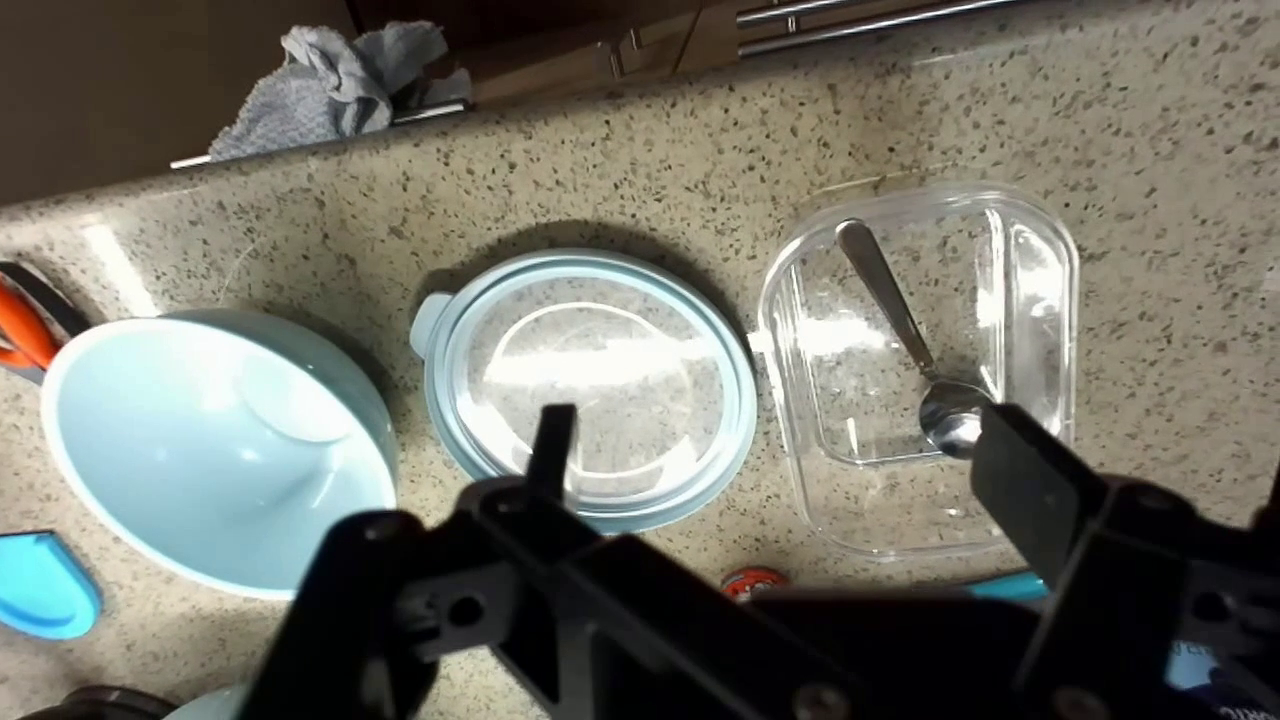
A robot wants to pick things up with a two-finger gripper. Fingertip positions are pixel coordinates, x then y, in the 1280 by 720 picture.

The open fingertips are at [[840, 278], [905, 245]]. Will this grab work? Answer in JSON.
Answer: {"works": true}

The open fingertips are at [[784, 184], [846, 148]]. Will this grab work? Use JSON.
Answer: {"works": false, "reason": "slips"}

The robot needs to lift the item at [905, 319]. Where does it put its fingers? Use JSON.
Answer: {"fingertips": [[848, 297], [915, 264]]}

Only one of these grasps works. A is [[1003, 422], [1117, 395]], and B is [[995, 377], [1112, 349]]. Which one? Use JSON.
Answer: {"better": "B", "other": "off_balance"}

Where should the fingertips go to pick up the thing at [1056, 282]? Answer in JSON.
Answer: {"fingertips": [[1013, 325], [1099, 305]]}

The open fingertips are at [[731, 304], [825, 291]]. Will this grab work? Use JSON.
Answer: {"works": false, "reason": "off_balance"}

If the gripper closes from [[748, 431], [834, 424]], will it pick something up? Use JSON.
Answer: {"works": true}

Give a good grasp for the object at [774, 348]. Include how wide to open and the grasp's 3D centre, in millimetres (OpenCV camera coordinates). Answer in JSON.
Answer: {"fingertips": [[754, 394], [809, 389]], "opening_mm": 30, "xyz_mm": [75, 17, 401]}

